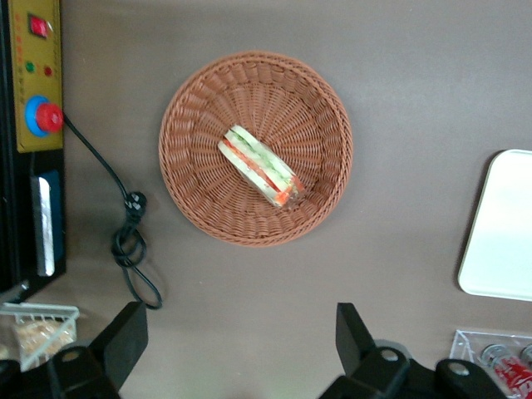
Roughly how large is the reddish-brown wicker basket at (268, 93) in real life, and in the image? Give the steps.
Physical size ≈ 29.0 cm
Edges: (255, 51), (255, 246)
Size in the image = 246 − 51 = 195 px
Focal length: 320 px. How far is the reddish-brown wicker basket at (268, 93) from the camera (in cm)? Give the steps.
Depth = focal length × physical size ÷ size in the image = 320 × 29.0 ÷ 195 = 47.6 cm
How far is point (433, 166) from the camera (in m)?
0.542
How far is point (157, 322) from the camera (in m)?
0.621
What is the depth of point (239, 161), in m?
0.469
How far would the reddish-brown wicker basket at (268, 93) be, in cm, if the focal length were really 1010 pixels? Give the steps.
Depth = focal length × physical size ÷ size in the image = 1010 × 29.0 ÷ 195 = 150.2 cm
